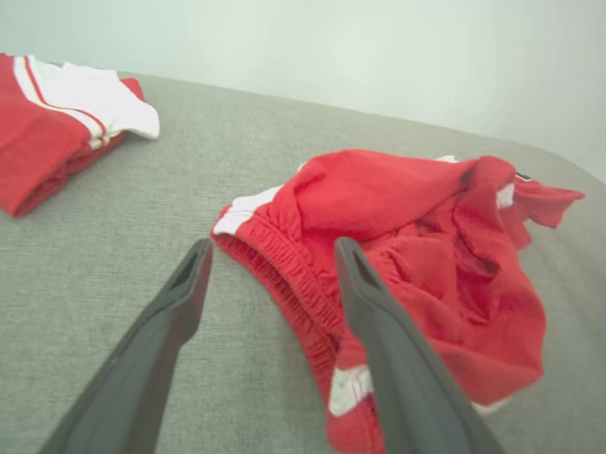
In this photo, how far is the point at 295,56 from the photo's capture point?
0.57 metres

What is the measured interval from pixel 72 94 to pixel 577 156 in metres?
1.15

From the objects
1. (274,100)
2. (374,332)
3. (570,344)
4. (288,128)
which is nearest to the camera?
(374,332)

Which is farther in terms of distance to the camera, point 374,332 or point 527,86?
point 527,86

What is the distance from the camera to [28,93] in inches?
8.06

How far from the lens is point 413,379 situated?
0.06m

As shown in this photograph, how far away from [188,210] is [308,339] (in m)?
0.12

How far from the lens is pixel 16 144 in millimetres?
155

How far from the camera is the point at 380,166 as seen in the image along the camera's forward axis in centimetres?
22.3

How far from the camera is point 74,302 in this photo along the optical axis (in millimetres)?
143

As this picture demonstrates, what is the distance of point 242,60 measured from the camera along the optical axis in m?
0.55

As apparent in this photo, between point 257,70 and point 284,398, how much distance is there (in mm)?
570

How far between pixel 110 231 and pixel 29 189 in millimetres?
49

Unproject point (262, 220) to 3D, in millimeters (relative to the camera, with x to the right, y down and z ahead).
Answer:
(-23, -4, 172)

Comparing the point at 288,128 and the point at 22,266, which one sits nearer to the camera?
the point at 22,266

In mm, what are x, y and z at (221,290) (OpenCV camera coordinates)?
(-48, 37, 174)

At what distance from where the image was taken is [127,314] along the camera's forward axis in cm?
14.9

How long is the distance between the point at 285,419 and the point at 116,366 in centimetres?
10.8

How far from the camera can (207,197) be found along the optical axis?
21.9 cm

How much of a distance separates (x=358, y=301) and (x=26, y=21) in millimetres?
667

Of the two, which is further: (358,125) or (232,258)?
(358,125)

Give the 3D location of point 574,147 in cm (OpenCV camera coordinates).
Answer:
(71.8, -21.2, 85.9)

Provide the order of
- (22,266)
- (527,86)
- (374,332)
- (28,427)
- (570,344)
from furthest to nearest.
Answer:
(527,86), (570,344), (22,266), (28,427), (374,332)
